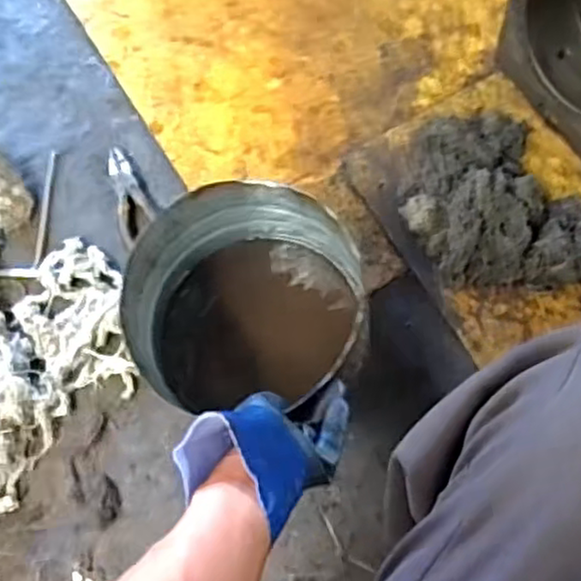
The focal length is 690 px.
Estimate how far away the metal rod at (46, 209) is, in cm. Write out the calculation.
Edges: (52, 152), (38, 267)
True size ≈ 15.1 cm
Size in the image = √((52 - 38)² + (267 - 152)²) = 116 px
Depth = focal length × true size / size in the image = 690 × 15.1 / 116 = 89.8 cm
